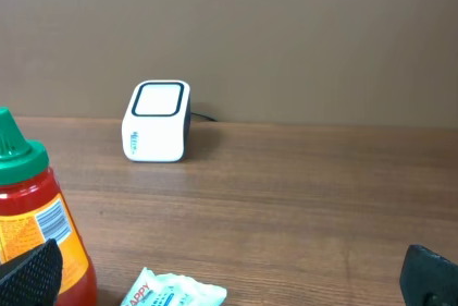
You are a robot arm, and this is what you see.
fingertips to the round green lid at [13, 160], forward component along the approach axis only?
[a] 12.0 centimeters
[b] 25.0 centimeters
a
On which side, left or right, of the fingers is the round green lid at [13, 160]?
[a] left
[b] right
a
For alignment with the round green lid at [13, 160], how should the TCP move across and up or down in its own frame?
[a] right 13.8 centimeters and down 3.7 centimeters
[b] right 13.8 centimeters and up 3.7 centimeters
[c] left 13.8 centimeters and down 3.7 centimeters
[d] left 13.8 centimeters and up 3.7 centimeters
c
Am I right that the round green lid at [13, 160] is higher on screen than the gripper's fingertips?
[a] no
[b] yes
b
